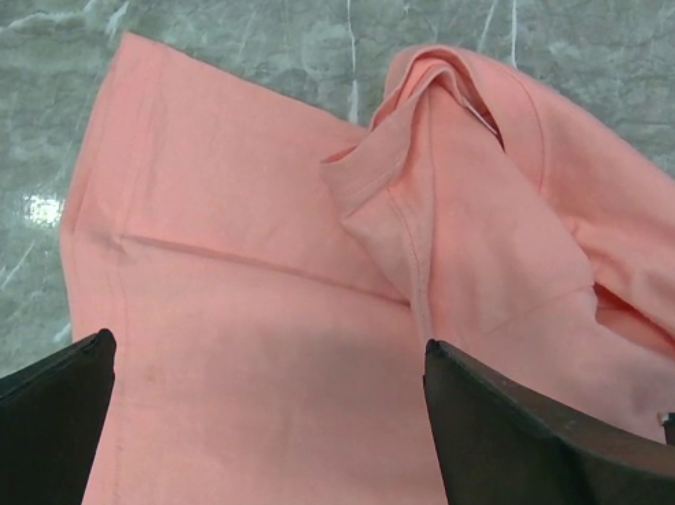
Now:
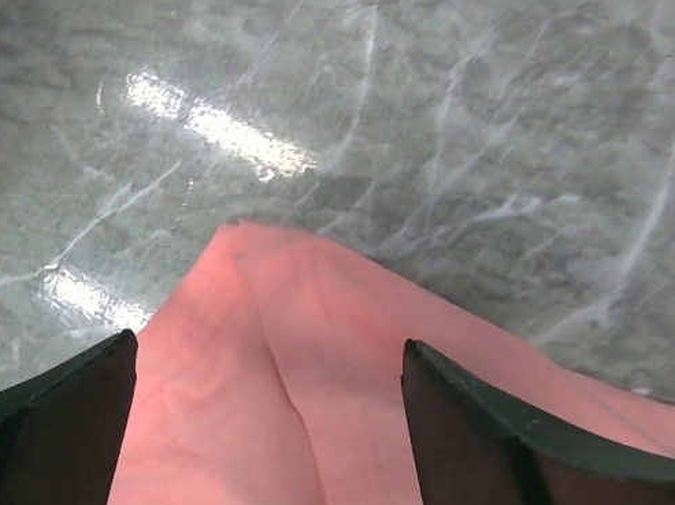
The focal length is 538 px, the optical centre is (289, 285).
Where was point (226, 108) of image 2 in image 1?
[54, 197]
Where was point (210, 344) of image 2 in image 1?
hidden
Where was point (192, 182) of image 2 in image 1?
[46, 252]
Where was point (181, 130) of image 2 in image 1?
[28, 220]
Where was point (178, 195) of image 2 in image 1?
[40, 263]
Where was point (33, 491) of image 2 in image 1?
on the gripper
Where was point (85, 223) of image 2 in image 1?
out of view
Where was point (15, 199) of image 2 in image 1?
out of view
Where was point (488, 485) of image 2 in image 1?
on the gripper
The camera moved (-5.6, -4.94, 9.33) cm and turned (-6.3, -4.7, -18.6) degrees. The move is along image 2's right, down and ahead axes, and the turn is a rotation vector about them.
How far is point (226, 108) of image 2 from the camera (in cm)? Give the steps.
Same point in image 1: (54, 197)
Lens distortion: small
With the camera's turn undone = (54, 197) rotated by (6.3, 4.7, 18.6) degrees = (147, 75)
Shift in x = 147 - 226 = -79 px
Pixels from centre = 147 - 289 = -142 px
Depth = (focal length * move right - pixels from centre * move ahead) / shift = (538 * (-5.6) - (-142) * 9.33) / (-79) = (-3012.8 - (-1324.86)) / (-79) = -1687.94 / (-79) = 21.4 cm
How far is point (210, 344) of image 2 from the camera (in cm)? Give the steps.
Same point in image 1: hidden, so can't triangulate
Estimated depth: about 22.3 cm
